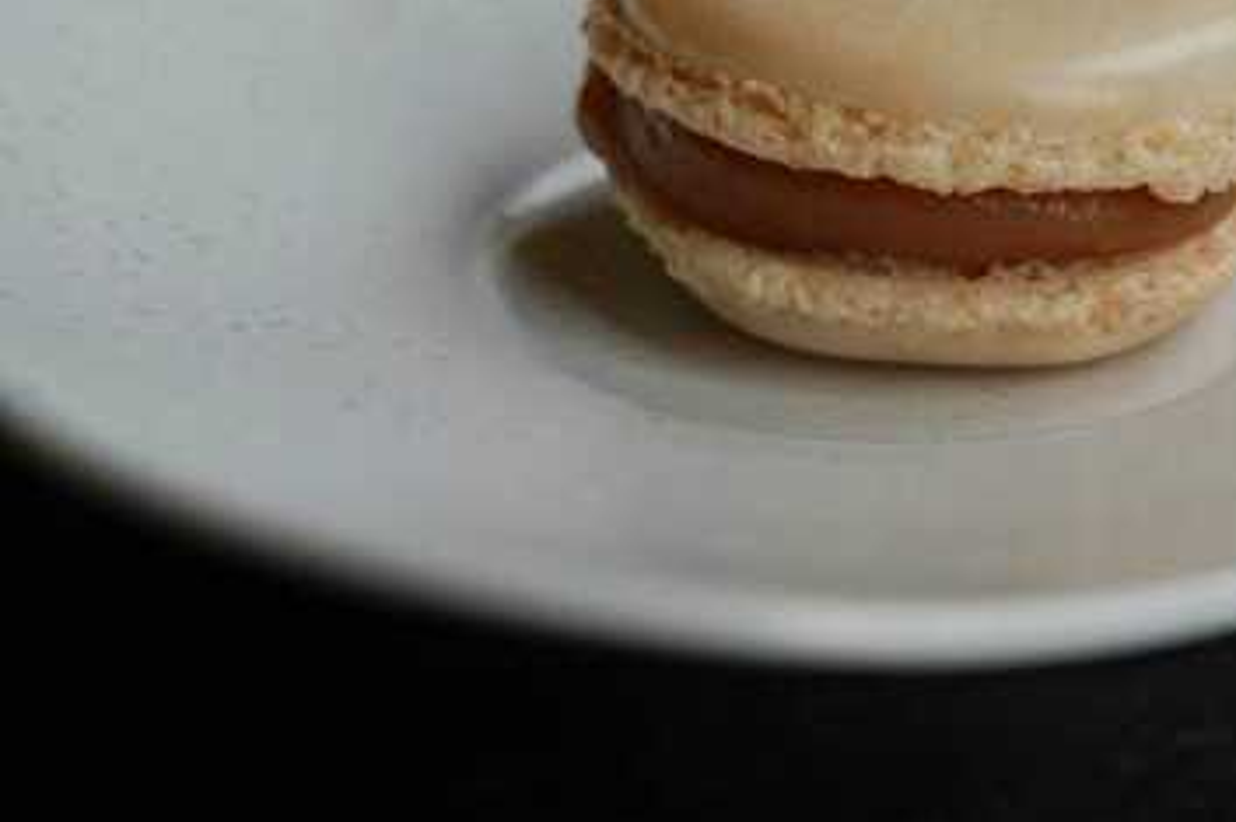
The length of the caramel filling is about 0.04 meters.
